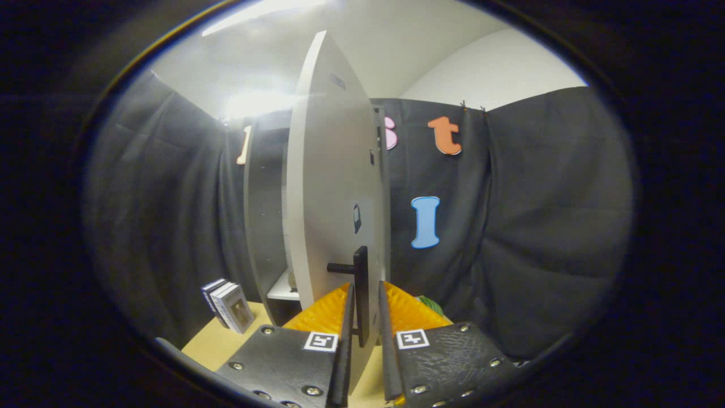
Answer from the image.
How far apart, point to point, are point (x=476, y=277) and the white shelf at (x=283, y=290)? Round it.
114 cm

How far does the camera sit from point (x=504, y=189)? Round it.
87 cm

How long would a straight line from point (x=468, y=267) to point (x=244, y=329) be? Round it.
128 cm

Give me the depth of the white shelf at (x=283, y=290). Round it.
47 cm

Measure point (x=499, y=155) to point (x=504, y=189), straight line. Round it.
25 cm

